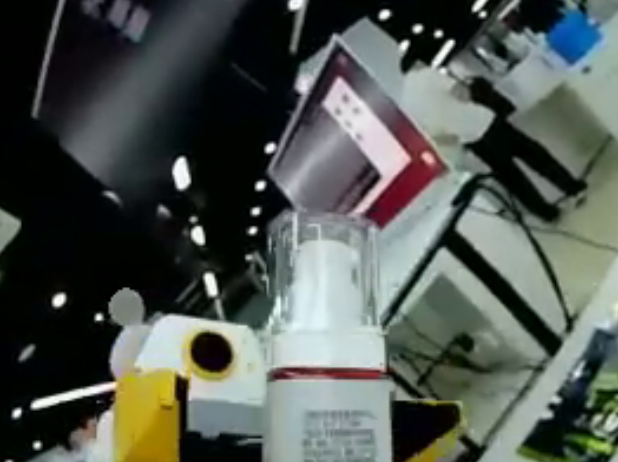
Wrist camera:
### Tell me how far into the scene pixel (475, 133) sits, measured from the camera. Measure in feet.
11 ft

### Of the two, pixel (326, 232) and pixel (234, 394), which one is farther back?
pixel (234, 394)

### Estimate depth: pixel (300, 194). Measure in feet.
3 ft

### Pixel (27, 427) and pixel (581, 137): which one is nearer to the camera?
pixel (581, 137)

